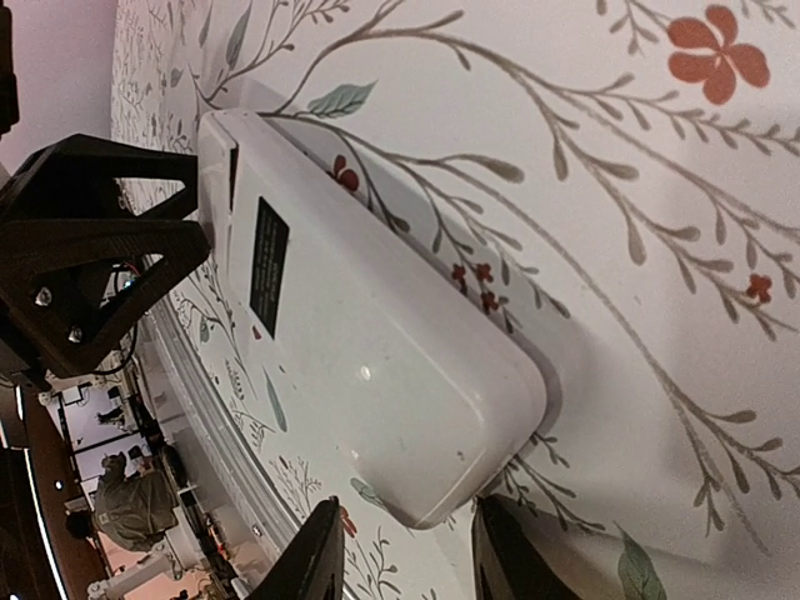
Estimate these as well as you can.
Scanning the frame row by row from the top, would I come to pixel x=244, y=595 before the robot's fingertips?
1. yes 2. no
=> 2
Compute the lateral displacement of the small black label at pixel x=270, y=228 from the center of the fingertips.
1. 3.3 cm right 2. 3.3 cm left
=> 2
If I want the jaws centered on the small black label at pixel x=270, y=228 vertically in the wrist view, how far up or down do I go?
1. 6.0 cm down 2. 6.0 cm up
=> 2
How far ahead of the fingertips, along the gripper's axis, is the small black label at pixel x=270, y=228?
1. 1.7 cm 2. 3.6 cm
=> 2
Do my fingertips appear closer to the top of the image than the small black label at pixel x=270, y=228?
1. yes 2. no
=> 2
